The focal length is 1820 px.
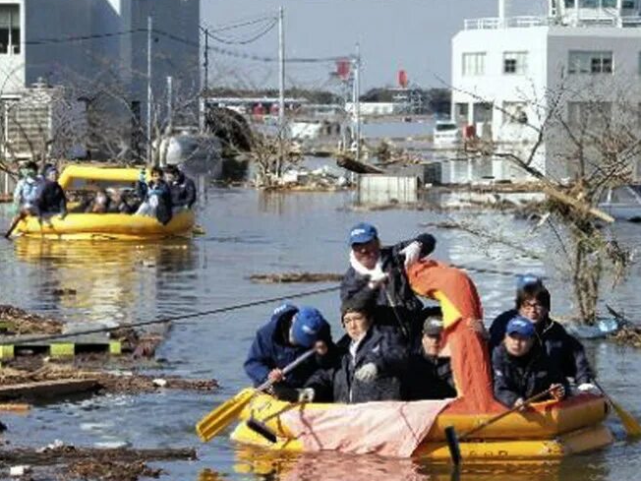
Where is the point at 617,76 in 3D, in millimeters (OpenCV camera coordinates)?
(11303, -6240, 68860)

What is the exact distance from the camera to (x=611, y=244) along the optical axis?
73.7ft

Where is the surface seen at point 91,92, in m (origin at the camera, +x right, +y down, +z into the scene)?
(-6.96, -4.49, 55.35)

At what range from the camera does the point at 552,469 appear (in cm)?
1474

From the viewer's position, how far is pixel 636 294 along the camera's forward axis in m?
27.6

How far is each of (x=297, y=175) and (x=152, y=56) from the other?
604 centimetres

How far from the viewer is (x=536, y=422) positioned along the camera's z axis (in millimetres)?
15100

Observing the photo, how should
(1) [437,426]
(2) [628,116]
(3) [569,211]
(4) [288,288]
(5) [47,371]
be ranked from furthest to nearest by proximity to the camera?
(2) [628,116]
(4) [288,288]
(3) [569,211]
(5) [47,371]
(1) [437,426]

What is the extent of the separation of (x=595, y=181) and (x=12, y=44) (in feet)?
162

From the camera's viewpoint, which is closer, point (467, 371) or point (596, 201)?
point (467, 371)

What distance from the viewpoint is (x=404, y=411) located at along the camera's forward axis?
1486 centimetres

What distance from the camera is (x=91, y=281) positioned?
28707mm

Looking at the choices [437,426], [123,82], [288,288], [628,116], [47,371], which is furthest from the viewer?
[123,82]

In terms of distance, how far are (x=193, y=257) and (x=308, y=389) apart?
60.7 feet

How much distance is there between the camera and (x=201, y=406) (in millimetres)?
17578

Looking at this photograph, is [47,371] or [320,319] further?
[47,371]

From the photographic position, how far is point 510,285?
28196 millimetres

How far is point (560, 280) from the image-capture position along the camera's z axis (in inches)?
1047

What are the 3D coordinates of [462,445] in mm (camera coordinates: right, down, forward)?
(1165, 1677, 14874)

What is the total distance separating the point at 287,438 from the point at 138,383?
3863 mm

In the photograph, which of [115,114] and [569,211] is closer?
[569,211]

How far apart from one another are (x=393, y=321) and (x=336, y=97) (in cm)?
3943

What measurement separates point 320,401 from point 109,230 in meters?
20.6
